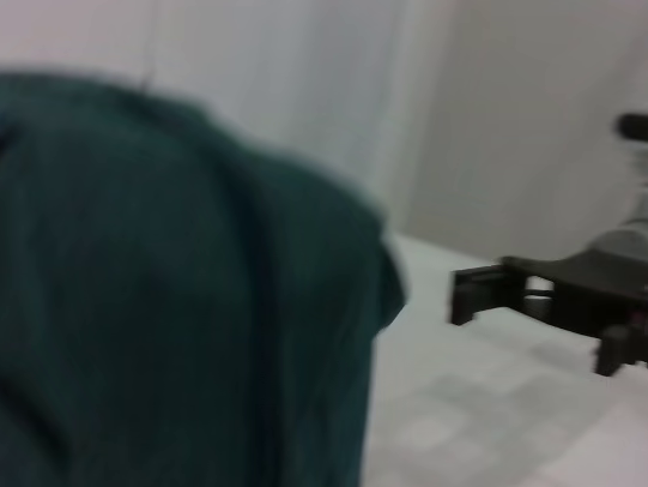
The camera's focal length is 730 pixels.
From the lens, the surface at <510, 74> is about 1.45 m away.
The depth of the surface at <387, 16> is 1.15 m.
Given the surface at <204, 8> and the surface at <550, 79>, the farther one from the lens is the surface at <550, 79>.
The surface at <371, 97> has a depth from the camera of 1.20 m.
